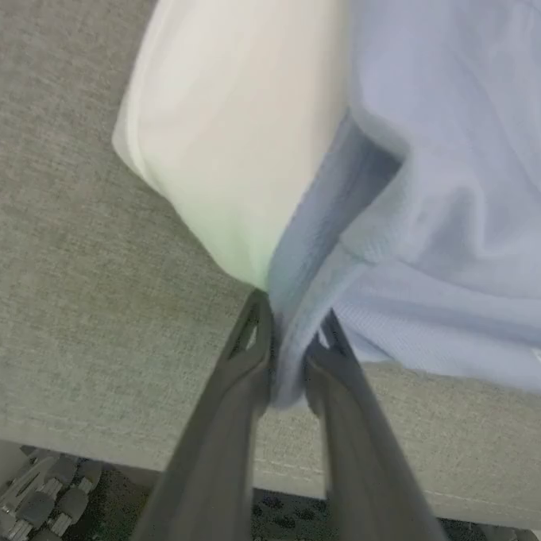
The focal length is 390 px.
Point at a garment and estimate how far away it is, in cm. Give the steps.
Location: (234, 100)
Edge pixels: (132, 78), (324, 152)
Size in pixels = √((324 - 132)² + (152 - 78)²) = 206 px
Physical size ≈ 5.9 cm
Depth = focal length × physical size / size in pixels = 390 × 5.9 / 206 = 11.2 cm
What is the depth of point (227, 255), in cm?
12.0
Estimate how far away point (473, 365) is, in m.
0.143
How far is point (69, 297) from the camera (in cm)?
11.5
